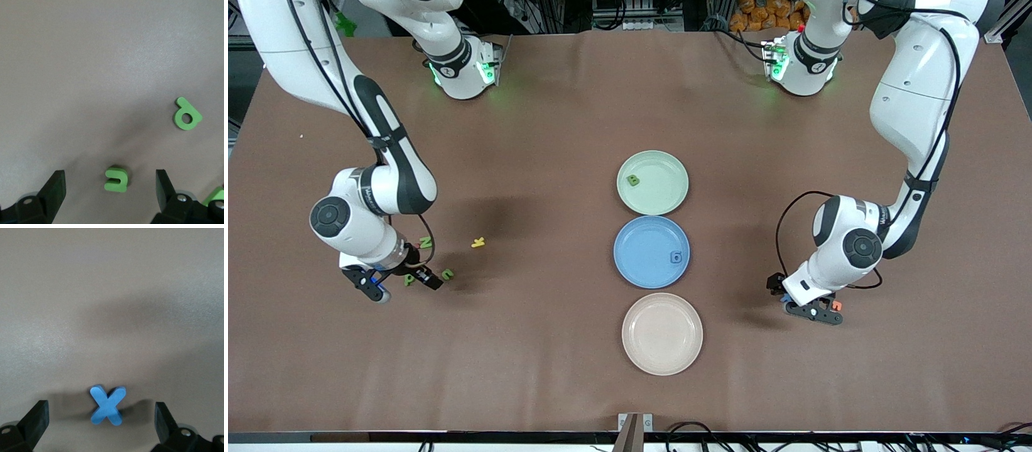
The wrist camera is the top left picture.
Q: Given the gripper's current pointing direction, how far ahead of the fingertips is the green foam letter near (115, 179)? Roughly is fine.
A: 0.04 metres
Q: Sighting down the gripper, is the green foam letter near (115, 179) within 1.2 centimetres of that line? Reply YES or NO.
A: NO
